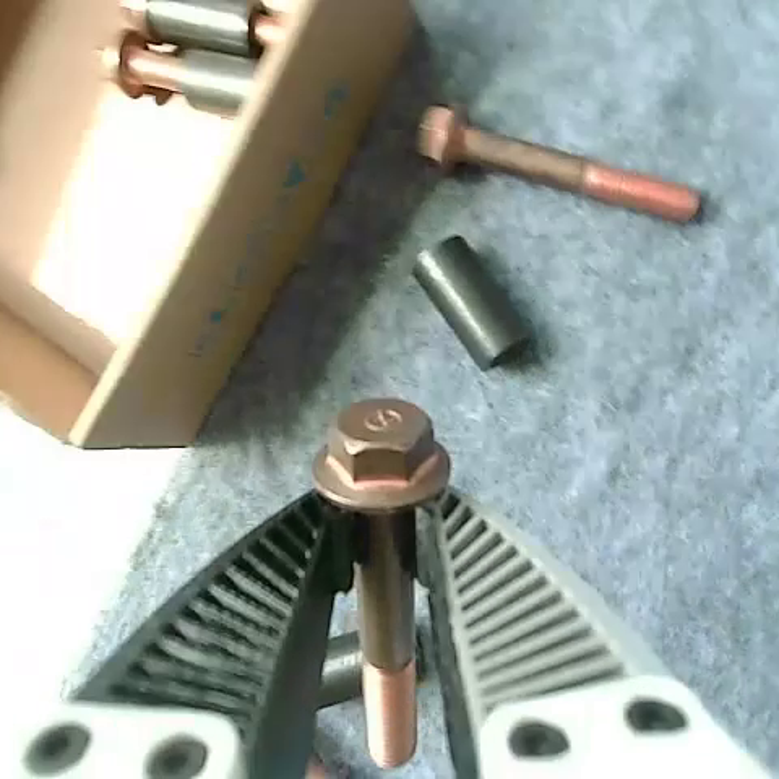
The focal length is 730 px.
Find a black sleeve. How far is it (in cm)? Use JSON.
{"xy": [473, 301], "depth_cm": 19.9}
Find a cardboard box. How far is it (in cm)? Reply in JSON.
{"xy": [257, 244], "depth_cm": 20.7}
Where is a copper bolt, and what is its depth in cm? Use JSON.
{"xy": [382, 461], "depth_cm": 11.0}
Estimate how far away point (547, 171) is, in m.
0.201
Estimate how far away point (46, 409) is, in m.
0.210
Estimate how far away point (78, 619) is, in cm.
24.4
